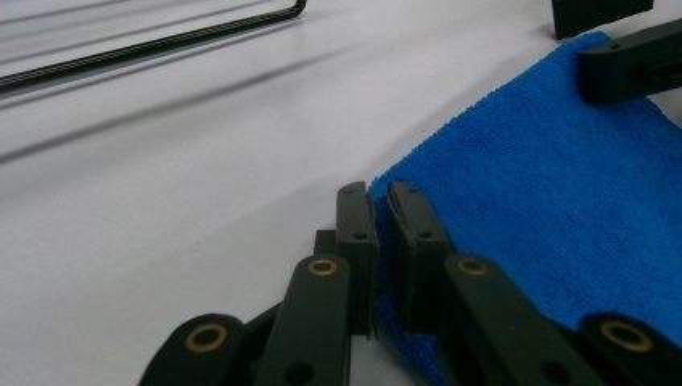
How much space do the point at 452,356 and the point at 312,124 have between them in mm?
93

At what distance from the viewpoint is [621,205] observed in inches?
4.54

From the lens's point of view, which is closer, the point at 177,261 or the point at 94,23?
the point at 177,261

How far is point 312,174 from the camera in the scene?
122 millimetres

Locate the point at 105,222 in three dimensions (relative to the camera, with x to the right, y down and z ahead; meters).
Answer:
(-0.069, 0.009, 0.102)

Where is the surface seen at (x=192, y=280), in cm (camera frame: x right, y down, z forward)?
(-4.3, 2.5, 10.0)

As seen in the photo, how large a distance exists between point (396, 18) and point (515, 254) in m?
0.13

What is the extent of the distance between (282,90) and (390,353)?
100mm

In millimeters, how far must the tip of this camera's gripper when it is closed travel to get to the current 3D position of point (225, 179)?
49

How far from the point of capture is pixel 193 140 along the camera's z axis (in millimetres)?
119

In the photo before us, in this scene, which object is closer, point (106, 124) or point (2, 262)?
point (2, 262)

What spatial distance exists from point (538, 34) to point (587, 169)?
10.3 centimetres

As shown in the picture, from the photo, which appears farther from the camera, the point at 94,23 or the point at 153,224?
the point at 94,23

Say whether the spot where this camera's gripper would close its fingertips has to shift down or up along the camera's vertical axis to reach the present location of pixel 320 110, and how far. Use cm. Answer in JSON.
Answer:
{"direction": "up", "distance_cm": 4.0}

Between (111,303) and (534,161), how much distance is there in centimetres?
13.5

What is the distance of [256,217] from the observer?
0.11 m

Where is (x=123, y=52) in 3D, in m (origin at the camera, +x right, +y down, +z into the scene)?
(-0.080, -0.052, 0.126)

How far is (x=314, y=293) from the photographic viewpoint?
6.1 cm

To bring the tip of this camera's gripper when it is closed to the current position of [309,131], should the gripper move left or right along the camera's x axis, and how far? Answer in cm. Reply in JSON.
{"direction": "left", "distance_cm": 2.1}

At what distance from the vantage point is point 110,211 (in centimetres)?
10.4

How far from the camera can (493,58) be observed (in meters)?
0.17

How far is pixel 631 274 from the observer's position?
10.1cm

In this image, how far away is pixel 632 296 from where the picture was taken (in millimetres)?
97

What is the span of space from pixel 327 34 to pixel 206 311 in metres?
0.12

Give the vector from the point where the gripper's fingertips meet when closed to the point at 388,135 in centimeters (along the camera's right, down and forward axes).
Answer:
(0.9, -3.0, 2.3)
